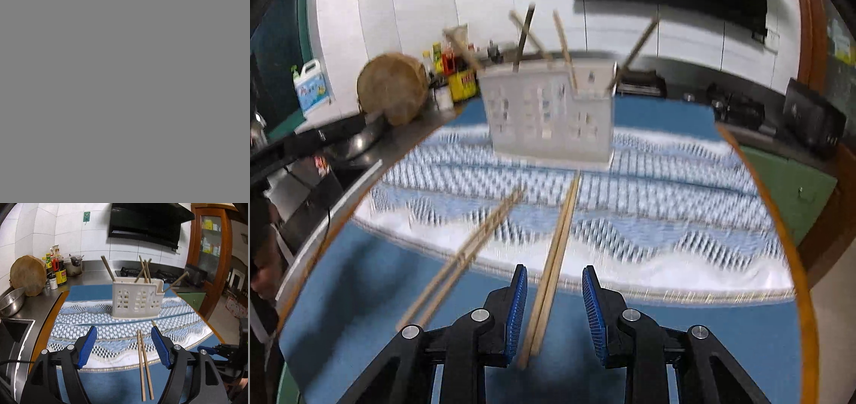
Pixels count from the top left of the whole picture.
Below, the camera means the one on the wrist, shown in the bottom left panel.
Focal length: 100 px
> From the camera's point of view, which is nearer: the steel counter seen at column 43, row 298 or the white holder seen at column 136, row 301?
The white holder
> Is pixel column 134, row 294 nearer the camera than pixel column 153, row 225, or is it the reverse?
Pixel column 134, row 294
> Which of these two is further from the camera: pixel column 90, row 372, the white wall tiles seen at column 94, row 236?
The white wall tiles seen at column 94, row 236
